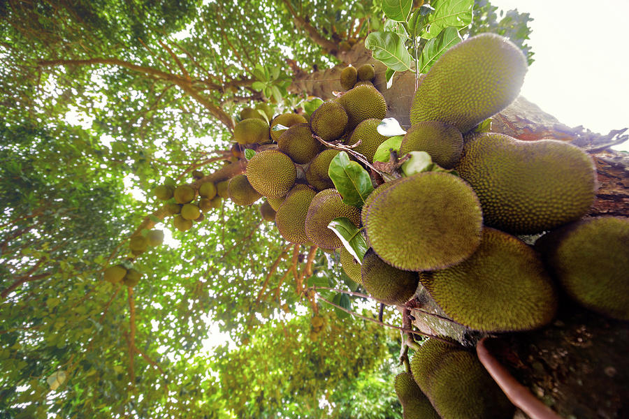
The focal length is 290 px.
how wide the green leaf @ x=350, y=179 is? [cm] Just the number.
9
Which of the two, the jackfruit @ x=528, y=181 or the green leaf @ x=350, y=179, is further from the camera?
green leaf
